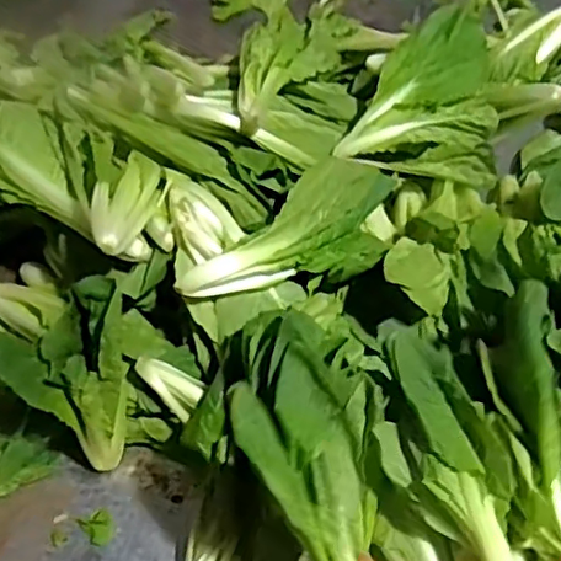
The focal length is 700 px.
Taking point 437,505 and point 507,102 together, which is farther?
point 507,102

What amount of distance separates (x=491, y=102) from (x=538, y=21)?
121mm

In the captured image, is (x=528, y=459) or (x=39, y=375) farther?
(x=39, y=375)

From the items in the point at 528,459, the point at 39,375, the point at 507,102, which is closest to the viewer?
the point at 528,459

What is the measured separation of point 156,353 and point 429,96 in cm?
28.5

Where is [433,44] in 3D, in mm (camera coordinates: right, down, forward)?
(118, -172, 566)

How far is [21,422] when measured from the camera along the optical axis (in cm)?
45.4

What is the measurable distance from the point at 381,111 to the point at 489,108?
0.08m

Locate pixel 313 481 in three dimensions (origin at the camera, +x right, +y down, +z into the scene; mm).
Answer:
(16, 102, 339)

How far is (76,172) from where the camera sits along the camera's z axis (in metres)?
0.50

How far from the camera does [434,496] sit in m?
0.37

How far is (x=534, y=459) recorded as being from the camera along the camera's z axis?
14.54 inches

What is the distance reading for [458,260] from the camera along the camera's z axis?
523 mm

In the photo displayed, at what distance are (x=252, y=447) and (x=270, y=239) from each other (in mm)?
179

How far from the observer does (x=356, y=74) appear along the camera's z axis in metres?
0.65

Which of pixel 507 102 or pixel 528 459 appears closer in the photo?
pixel 528 459

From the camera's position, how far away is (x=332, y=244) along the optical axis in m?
0.49

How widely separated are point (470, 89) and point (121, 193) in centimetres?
28.1

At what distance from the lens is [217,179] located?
19.51 inches

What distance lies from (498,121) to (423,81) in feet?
0.21

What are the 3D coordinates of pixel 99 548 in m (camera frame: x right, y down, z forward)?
(-0.122, 0.180, 0.454)

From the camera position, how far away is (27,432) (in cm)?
45.8

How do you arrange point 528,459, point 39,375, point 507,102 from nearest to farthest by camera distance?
point 528,459, point 39,375, point 507,102
